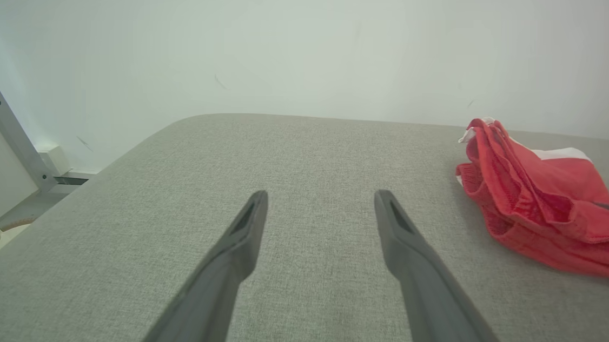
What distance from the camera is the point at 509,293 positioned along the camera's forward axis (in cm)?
17.9

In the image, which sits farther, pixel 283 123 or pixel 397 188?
pixel 283 123

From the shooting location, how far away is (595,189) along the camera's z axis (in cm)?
21.9

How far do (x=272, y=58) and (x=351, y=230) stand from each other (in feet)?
1.65

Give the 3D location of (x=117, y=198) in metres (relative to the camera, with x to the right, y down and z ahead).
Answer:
(-0.210, 0.031, 0.299)

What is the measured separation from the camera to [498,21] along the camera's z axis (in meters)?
0.51

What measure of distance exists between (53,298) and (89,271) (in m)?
0.03

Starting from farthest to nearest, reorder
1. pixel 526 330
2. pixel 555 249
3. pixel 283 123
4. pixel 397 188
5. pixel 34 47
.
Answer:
pixel 34 47, pixel 283 123, pixel 397 188, pixel 555 249, pixel 526 330

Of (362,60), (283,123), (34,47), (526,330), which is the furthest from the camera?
(34,47)

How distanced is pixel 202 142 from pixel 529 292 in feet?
1.35

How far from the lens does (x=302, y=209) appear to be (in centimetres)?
25.7

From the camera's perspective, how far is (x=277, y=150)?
0.36 meters

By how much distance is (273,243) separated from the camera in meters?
0.23

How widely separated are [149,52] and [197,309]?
2.456 feet

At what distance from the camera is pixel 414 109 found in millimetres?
619

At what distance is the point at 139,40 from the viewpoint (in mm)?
638

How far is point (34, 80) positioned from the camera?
0.72m

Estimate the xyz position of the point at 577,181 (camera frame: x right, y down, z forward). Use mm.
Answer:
(253, 9, 219)

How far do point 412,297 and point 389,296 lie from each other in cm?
13.3

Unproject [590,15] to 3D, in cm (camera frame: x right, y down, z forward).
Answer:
(56.7, -31.3, 47.6)

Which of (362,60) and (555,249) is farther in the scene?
(362,60)

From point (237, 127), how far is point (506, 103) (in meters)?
0.59
